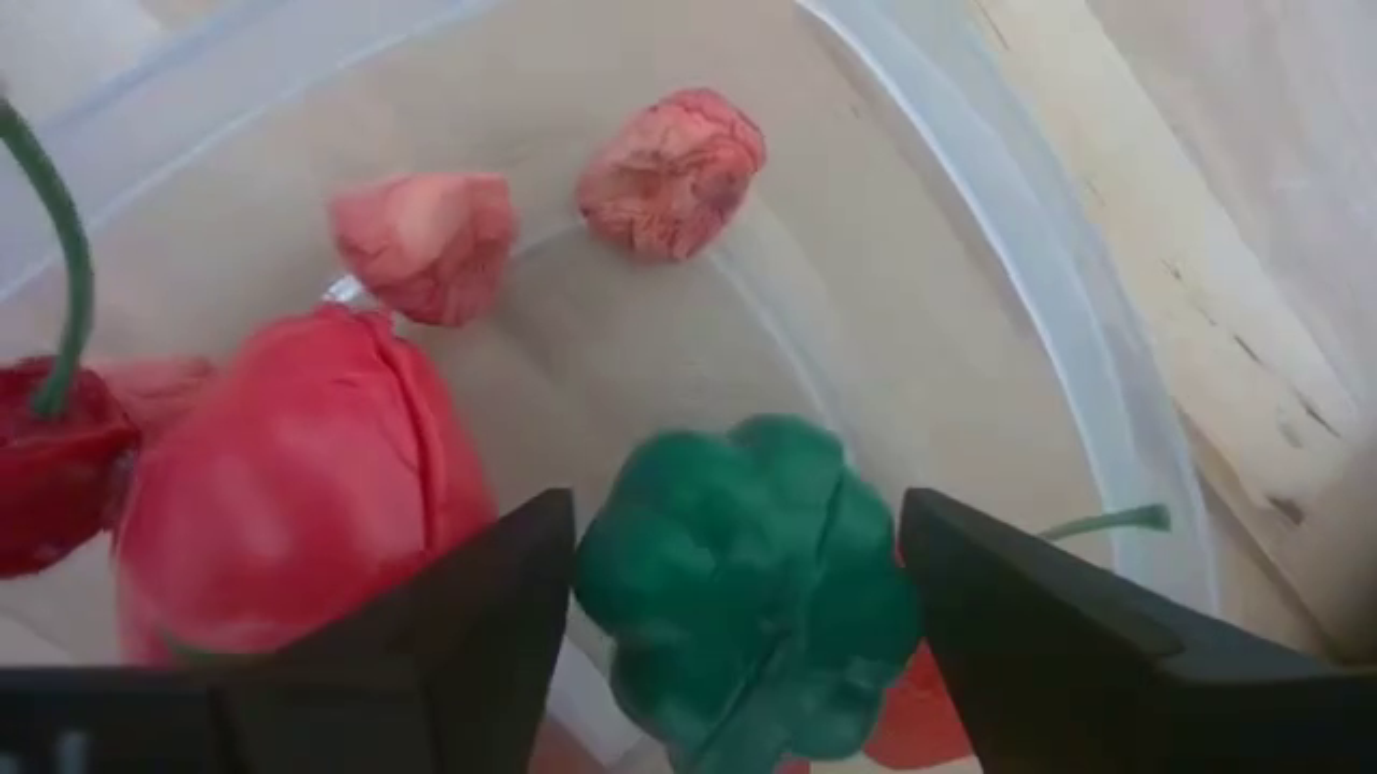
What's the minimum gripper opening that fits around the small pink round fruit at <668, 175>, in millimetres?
28 millimetres.
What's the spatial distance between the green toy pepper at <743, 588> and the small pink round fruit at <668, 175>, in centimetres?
6.3 centimetres.
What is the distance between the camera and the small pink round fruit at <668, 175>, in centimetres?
10.6 centimetres.
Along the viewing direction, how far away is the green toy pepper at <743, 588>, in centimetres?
10.1 centimetres.
